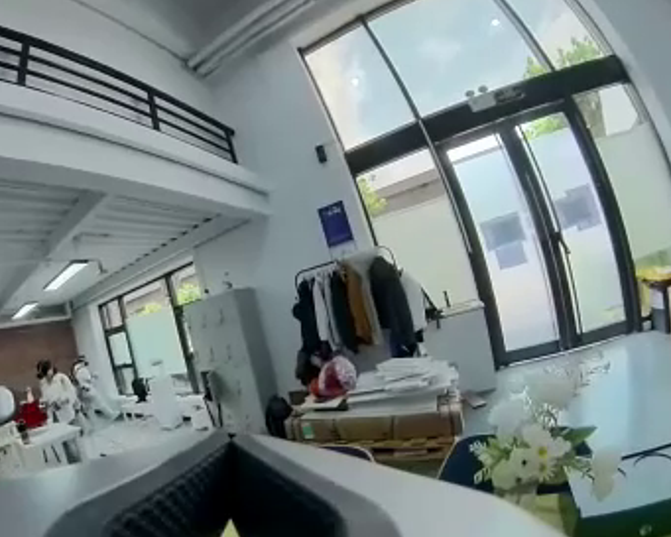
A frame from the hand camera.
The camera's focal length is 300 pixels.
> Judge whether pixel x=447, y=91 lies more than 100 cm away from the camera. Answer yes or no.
yes
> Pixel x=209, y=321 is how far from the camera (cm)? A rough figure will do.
331 cm
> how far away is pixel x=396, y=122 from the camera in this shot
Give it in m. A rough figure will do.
3.38 m
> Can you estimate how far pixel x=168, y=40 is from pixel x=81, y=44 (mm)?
1403 mm
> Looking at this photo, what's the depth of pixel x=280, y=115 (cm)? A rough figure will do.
350 cm
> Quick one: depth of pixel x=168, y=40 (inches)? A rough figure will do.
116 in
